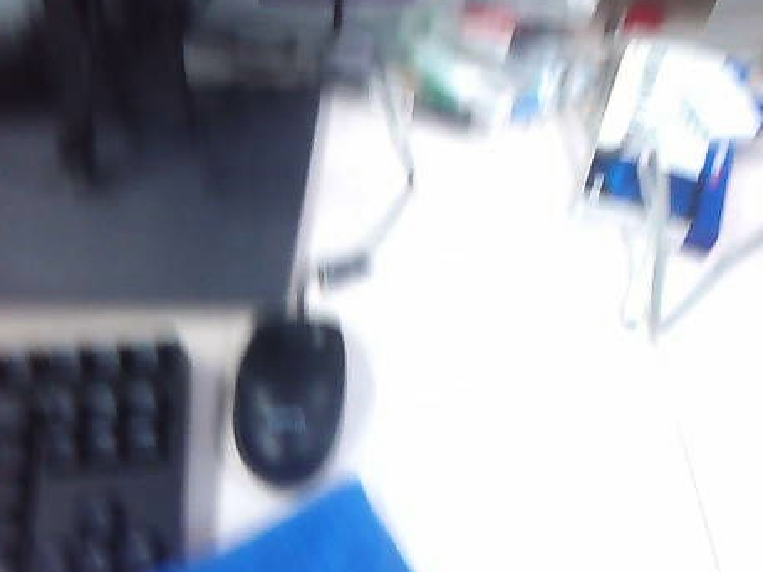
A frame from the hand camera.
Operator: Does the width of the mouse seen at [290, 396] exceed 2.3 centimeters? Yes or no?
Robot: yes
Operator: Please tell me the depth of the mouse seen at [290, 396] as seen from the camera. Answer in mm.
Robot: 405 millimeters.
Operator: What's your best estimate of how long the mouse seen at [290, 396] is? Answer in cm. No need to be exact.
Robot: I'd put the mouse seen at [290, 396] at 10 centimeters.
